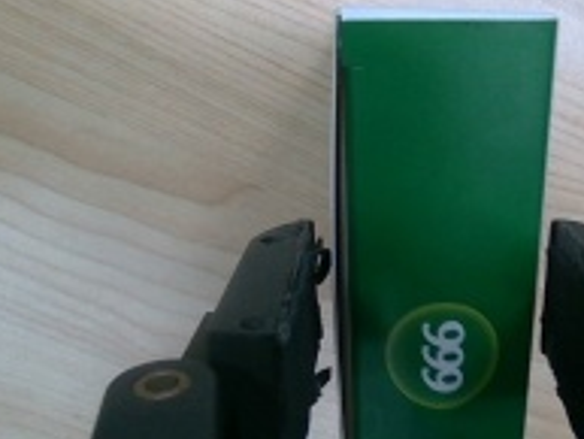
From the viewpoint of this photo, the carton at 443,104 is 3.4 inches away.
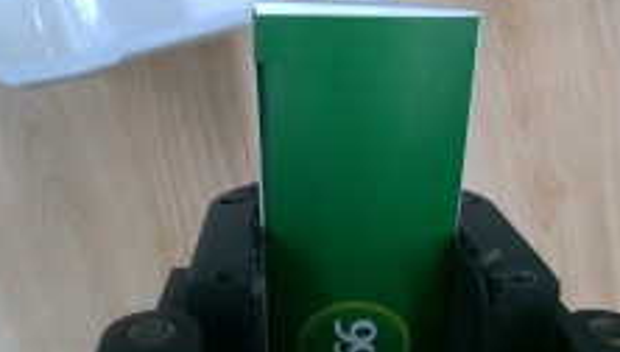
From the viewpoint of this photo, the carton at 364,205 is 3.4 inches away.
